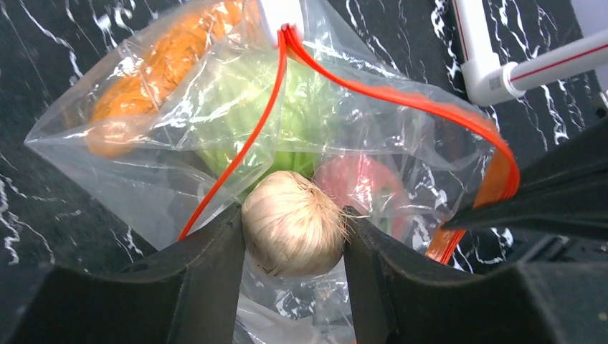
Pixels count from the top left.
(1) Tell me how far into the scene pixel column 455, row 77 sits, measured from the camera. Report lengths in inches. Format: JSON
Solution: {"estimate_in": 12.8}
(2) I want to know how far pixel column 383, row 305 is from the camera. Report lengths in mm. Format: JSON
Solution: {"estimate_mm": 71}
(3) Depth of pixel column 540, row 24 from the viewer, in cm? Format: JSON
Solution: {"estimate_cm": 38.6}
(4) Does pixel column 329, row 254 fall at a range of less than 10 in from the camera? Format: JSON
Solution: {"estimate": true}
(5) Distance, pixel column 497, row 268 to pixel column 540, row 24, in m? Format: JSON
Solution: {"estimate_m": 0.310}
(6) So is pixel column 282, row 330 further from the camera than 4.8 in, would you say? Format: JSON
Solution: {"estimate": true}
